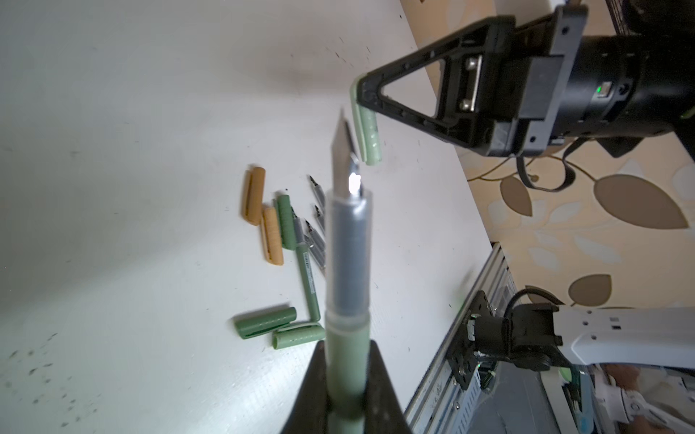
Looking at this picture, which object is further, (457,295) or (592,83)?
(457,295)

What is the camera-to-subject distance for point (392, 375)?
32.9 cm

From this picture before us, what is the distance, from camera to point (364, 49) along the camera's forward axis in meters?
0.454

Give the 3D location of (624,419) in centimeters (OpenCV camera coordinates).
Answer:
(105.8, 72.2, 92.0)

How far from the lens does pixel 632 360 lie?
30.3 centimetres

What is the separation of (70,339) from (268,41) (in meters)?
0.336

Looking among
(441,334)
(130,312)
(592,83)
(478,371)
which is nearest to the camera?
(592,83)

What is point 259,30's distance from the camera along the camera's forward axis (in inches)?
12.11

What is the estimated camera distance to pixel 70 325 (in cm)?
15.9

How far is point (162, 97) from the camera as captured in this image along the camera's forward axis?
0.221m

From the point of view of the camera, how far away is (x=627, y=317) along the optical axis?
0.313 m

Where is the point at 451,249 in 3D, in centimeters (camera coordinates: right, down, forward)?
(21.8, 6.5, 50.5)

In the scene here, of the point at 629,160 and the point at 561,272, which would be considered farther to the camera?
the point at 561,272

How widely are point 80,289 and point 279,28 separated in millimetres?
343

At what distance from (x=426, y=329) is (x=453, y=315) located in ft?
0.309

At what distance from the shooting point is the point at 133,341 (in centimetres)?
17.6

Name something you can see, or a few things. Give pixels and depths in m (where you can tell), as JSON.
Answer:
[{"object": "pale green pen", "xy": [348, 263]}, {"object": "mint cap", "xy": [368, 135], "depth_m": 0.176}]

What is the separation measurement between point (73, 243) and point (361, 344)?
0.220m
